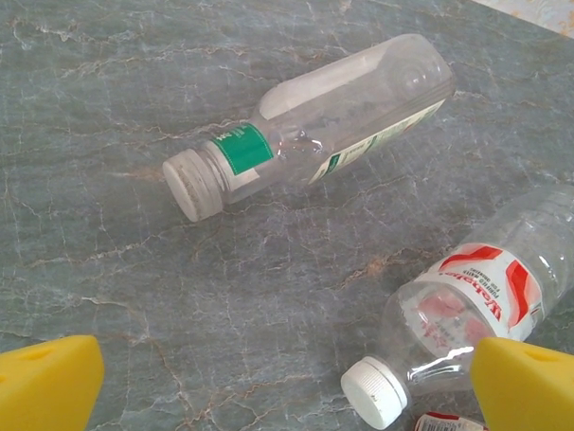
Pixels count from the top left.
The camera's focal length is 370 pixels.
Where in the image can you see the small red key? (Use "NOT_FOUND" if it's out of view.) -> NOT_FOUND
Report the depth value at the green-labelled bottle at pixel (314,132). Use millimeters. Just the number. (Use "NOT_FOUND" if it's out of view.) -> 222
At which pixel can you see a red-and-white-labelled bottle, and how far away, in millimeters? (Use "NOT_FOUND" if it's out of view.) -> (485,293), 203 mm
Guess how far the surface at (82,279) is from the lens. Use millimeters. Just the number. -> 206
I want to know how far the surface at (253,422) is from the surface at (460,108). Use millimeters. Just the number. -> 320
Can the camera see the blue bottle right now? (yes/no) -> no
